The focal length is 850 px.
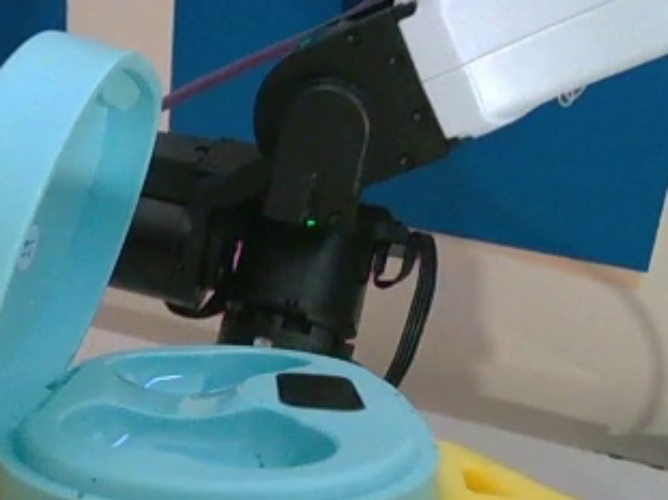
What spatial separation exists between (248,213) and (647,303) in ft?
1.504

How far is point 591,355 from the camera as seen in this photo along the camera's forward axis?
29.17 inches

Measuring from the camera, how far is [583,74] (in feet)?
1.000

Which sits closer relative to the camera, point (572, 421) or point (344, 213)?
point (344, 213)

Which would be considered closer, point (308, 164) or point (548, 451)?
point (308, 164)

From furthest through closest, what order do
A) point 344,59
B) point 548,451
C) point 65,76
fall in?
point 548,451
point 344,59
point 65,76

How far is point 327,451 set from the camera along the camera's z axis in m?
0.075

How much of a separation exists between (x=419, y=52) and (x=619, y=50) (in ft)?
0.221

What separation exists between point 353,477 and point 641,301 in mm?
691

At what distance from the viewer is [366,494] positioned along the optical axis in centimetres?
6.8

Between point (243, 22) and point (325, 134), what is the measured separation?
45.3cm

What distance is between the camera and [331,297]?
34.1 cm

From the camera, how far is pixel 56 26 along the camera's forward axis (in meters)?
0.764

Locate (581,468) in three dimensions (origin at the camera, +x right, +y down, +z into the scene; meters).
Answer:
(0.178, 0.159, 0.665)

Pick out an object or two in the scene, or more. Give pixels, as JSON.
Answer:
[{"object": "lid", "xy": [28, 241]}]

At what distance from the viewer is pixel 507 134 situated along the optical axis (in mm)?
694

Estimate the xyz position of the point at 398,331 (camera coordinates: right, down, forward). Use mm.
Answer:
(55, 71, 778)

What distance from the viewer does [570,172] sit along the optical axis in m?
0.693
